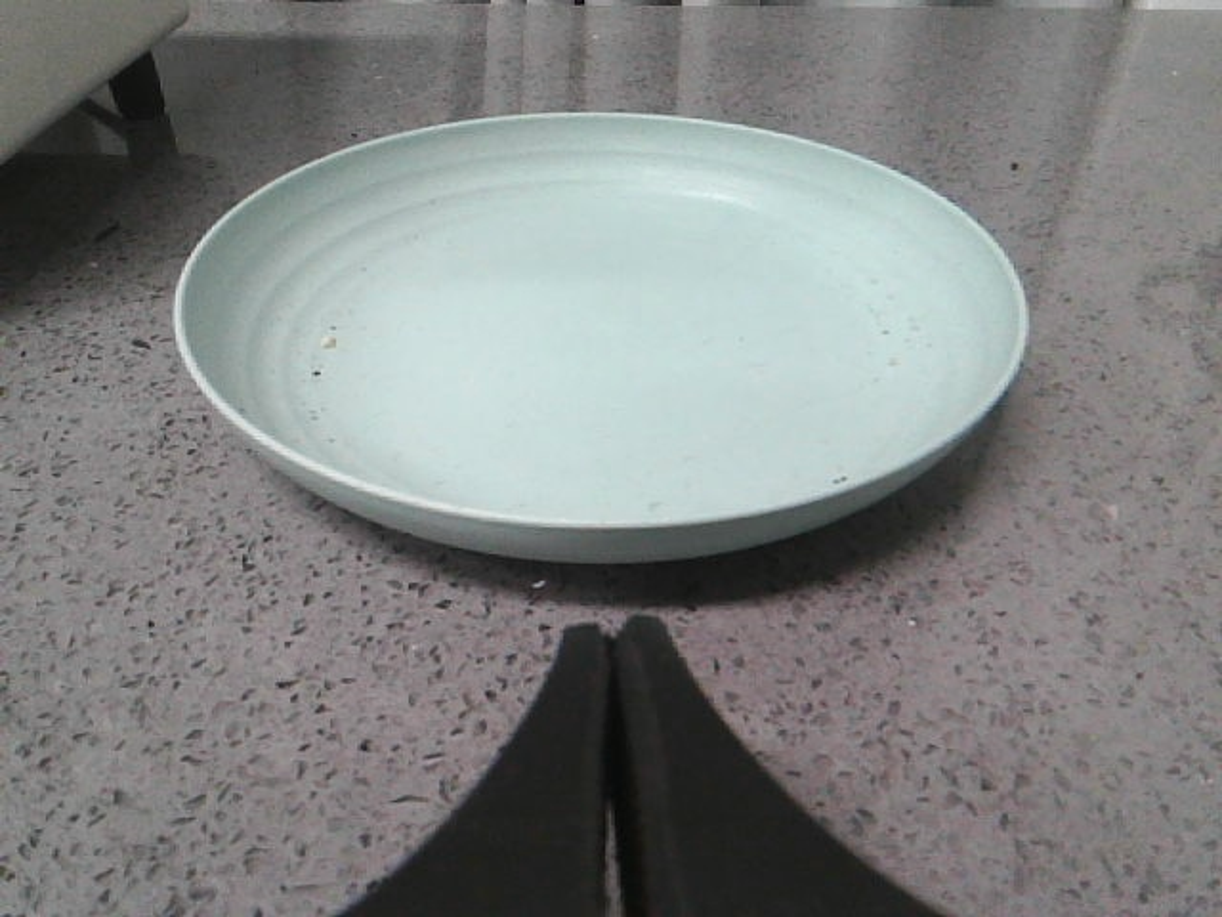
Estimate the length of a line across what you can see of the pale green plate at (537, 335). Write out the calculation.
Physical size ≈ 18.0 cm
Edge pixels: (178, 338), (1024, 338)
Size in pixels = 1024 − 178 = 846 px
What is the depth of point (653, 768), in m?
0.081
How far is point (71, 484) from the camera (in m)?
0.204
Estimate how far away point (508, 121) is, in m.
0.306
